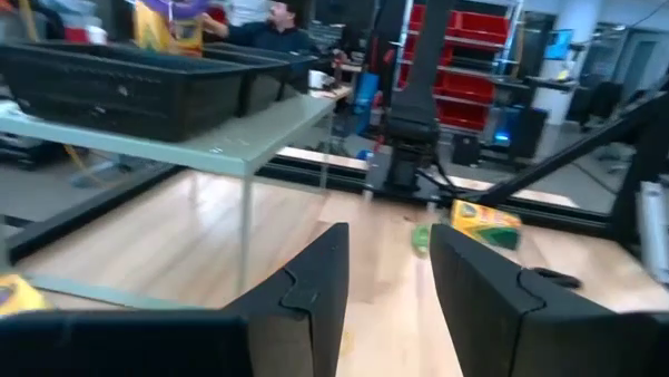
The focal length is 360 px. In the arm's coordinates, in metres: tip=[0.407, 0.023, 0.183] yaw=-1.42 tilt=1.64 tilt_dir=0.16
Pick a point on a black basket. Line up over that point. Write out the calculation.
Black basket: at (127, 90)
Going straight down, the gripper lands: below the picture
Gap right in the picture ~ -0.174 m
Gap up in the picture ~ 0.153 m
Picture right, in the arm's axes = (cos(yaw), sin(yaw)) = (cos(-1.42), sin(-1.42)) = (0.150, -0.989)
Picture up, in the arm's axes = (-sin(yaw), cos(yaw)) = (0.989, 0.150)
Move = gap right * picture right + gap up * picture up = -0.174 * (0.150, -0.989) + 0.153 * (0.989, 0.150) = (0.125, 0.195) m
Target = tip + move = (0.407, 0.023) + (0.125, 0.195) = (0.532, 0.218) m
Distance to move = sqrt(0.125**2 + 0.195**2) = 0.232 m
Lined up already (within 0.02 m)? 0.232 >= 0.02, so no
